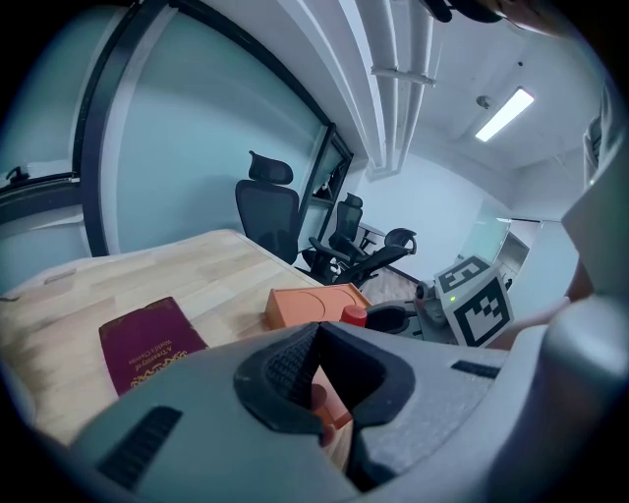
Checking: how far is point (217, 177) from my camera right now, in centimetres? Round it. About 75cm from the camera.
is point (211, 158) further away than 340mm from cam yes
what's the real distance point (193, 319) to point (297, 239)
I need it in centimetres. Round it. 92cm
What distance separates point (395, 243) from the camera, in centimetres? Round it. About 94cm.
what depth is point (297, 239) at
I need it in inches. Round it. 44in or so.
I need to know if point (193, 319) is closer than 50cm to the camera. yes
